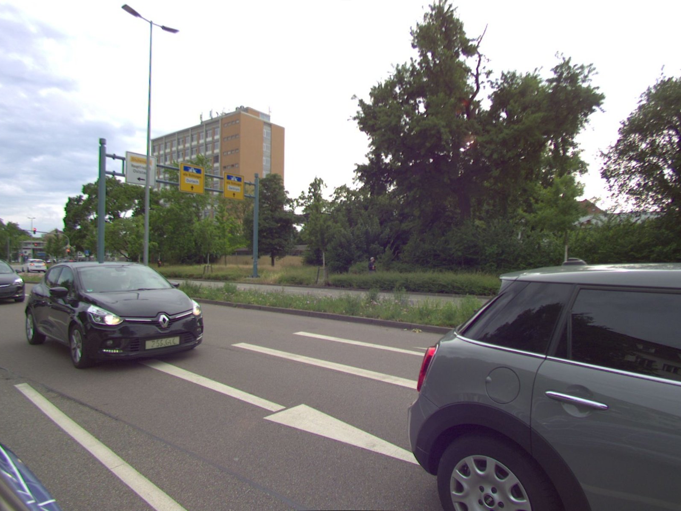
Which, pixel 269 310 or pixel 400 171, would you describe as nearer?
pixel 269 310

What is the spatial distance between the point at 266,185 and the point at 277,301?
1468 inches

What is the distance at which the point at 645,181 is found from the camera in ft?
66.7

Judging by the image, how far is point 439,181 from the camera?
29.9 meters

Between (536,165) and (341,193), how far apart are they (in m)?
22.7

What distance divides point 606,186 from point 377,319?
68.9ft

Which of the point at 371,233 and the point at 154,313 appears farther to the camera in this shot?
the point at 371,233

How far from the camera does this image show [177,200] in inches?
2285

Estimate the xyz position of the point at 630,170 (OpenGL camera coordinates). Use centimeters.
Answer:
(1494, 427, -2156)

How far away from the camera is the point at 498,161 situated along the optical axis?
2442cm

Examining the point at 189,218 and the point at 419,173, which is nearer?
the point at 419,173

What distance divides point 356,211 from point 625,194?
24.9 m

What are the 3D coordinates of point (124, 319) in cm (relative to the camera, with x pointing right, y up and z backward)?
(-290, -83, -576)

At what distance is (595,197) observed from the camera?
16.9m

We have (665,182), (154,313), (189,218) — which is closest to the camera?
(154,313)

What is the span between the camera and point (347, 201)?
4044cm

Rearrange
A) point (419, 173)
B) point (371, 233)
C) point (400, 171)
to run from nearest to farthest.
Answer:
point (419, 173) → point (400, 171) → point (371, 233)

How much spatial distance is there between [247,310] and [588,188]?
14.2 meters

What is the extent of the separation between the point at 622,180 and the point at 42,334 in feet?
81.6

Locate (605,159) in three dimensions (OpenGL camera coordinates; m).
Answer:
(14.22, 4.98, -22.51)

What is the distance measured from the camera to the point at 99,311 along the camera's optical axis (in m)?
5.98

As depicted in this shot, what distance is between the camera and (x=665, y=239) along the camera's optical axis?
20264 mm

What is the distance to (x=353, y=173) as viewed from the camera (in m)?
32.4
